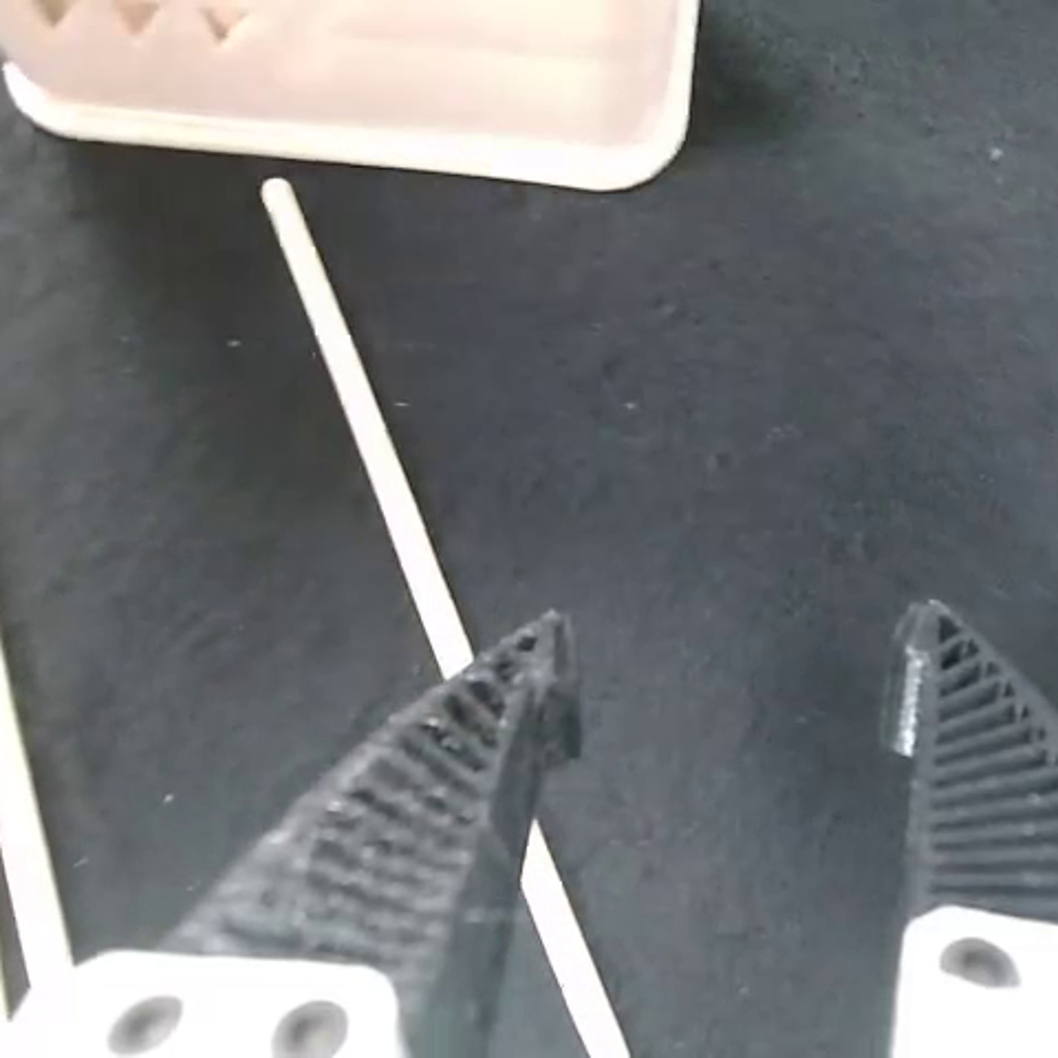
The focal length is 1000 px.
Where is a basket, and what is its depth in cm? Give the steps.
Pixel: (404, 111)
Edge pixels: (12, 95), (691, 95)
Apparent size = 691 − 12 = 679 px
Physical size ≈ 14.4 cm
Depth = focal length × physical size / apparent size = 1000 × 14.4 / 679 = 21.2 cm
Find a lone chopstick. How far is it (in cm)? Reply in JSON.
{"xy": [360, 419], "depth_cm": 19.7}
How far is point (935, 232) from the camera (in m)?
0.21
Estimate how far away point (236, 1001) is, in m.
0.07
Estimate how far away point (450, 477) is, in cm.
19.4
